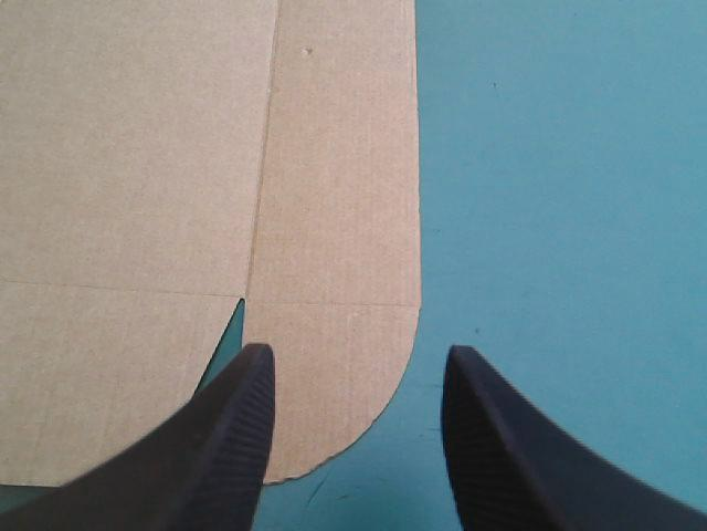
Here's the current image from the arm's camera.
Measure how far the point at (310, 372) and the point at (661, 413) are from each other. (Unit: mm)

About 177 mm, straight-line.

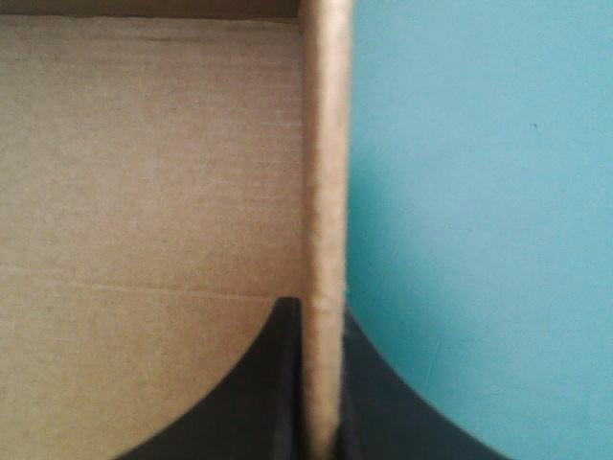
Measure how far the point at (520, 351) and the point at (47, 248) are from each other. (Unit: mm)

About 216 mm, straight-line.

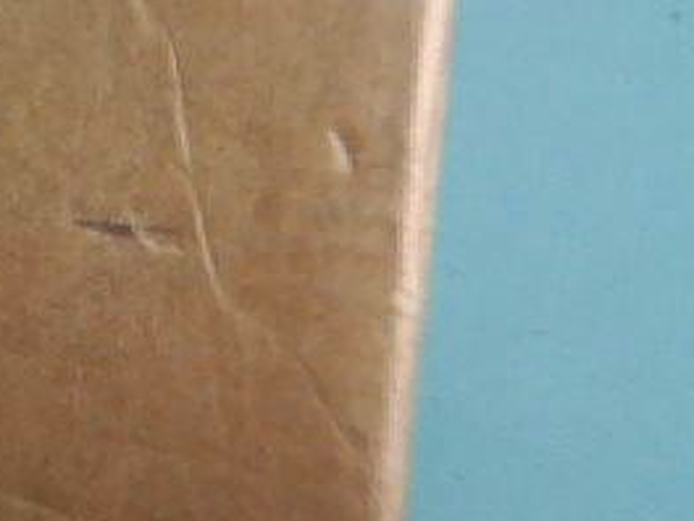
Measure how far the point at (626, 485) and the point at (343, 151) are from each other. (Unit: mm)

About 141 mm, straight-line.

